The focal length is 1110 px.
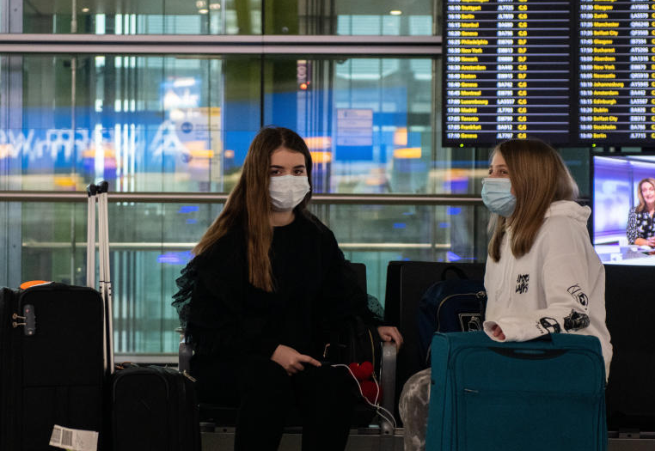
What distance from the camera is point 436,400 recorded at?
292 centimetres

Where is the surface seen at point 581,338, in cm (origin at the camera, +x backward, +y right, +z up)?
(-292, 66, -30)

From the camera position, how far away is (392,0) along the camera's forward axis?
663 cm

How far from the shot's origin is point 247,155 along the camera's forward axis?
3468 millimetres

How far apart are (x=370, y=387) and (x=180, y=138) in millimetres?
3681

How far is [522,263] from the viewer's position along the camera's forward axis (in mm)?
3139

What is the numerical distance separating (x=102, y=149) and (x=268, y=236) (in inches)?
139

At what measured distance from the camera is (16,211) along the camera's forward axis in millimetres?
6216

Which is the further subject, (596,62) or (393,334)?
(596,62)

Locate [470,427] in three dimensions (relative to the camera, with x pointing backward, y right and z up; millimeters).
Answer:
(-2855, 367, -519)

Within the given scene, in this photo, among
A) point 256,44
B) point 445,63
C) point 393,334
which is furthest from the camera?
point 256,44

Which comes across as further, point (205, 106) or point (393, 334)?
point (205, 106)

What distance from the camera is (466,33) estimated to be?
5.30 m

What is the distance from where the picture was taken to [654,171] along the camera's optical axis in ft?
17.4

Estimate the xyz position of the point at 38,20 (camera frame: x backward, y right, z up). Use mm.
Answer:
(-6726, -1771, 1259)

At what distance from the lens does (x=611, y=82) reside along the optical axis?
17.2 feet

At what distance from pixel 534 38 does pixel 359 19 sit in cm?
159

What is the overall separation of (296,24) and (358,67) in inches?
18.8

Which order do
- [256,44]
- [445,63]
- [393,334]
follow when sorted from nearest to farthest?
[393,334] → [445,63] → [256,44]

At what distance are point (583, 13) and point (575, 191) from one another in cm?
225

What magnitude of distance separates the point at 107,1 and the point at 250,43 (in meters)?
1.06

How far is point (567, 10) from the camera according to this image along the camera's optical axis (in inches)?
209
